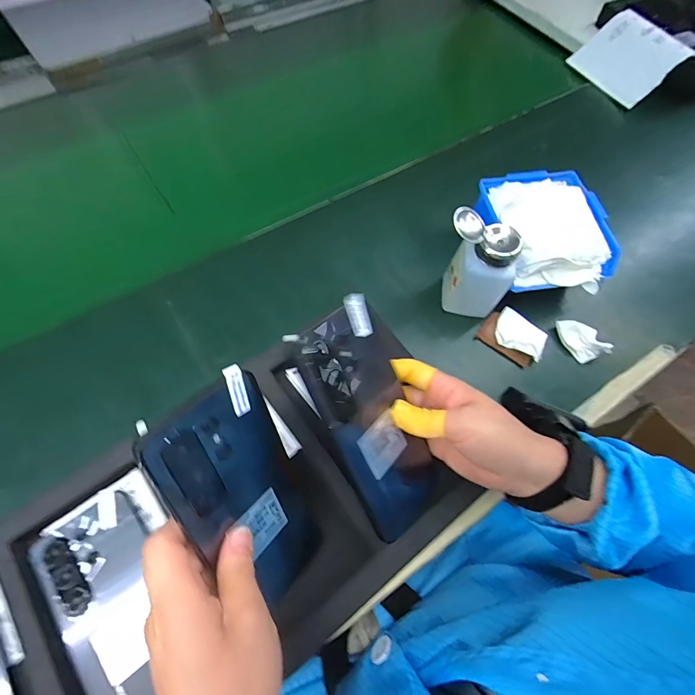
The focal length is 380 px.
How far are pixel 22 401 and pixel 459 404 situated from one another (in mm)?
409

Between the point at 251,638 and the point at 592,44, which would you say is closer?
the point at 251,638

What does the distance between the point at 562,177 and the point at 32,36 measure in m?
0.861

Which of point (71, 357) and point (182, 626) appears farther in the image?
point (71, 357)

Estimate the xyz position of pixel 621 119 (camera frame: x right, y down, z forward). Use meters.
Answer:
(0.455, -0.379, 0.623)

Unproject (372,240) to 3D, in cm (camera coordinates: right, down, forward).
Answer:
(3.1, -13.1, 45.8)

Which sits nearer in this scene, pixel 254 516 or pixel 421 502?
pixel 254 516

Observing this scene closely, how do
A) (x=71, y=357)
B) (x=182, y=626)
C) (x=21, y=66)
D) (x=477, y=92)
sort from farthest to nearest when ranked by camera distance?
1. (x=477, y=92)
2. (x=21, y=66)
3. (x=71, y=357)
4. (x=182, y=626)

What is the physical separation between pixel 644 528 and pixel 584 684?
132mm

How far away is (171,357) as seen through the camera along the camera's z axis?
0.386 m

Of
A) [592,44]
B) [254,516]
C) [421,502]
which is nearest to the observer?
[254,516]

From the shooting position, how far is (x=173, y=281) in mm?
417

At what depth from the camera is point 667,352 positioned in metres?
0.422

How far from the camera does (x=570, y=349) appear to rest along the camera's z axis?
0.416m

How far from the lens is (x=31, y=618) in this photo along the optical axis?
269 mm

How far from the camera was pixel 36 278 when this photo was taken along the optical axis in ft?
4.080

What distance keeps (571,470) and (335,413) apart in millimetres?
178

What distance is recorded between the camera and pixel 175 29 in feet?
2.073

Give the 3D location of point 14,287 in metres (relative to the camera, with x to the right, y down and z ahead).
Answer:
(-1.073, -0.193, 1.211)

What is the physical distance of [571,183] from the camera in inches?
17.64

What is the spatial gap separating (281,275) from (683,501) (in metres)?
0.413

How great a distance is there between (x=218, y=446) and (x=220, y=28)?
2.572ft

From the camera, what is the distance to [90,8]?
0.664 metres
